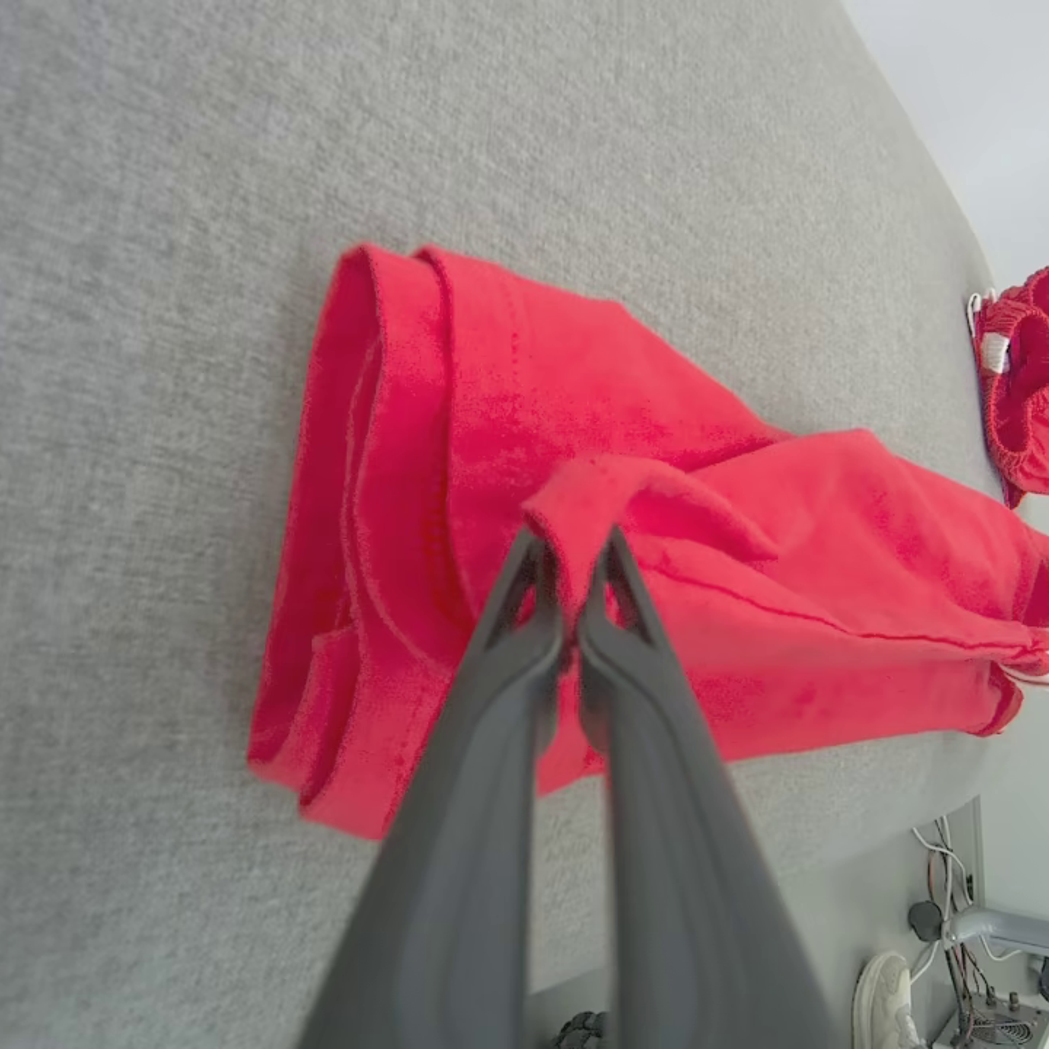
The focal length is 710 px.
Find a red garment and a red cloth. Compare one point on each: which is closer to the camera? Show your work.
Red garment: pixel (1027, 325), depth ≈ 44.7 cm
Red cloth: pixel (509, 410), depth ≈ 11.9 cm
Compare the depths: 11.9 < 44.7
Closer to the camera: red cloth
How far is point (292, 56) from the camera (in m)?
0.120
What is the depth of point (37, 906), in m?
0.097
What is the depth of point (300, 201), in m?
0.120
